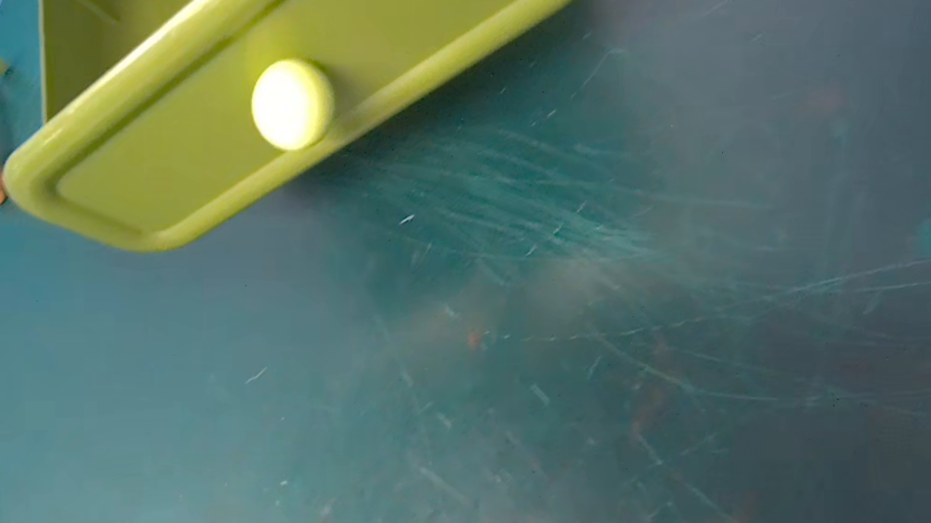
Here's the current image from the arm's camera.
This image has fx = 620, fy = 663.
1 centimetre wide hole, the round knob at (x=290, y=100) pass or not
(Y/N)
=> N
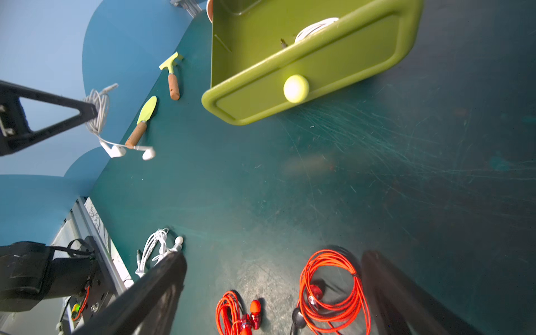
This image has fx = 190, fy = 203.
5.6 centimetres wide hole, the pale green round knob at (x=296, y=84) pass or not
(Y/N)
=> Y
